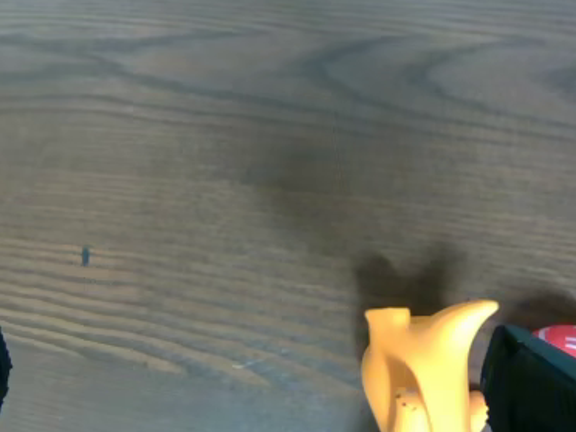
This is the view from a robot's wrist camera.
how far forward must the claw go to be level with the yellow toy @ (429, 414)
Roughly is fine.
11 cm

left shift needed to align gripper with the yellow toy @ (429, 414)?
no

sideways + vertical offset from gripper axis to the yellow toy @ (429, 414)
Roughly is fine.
10 cm to the right, 15 cm down

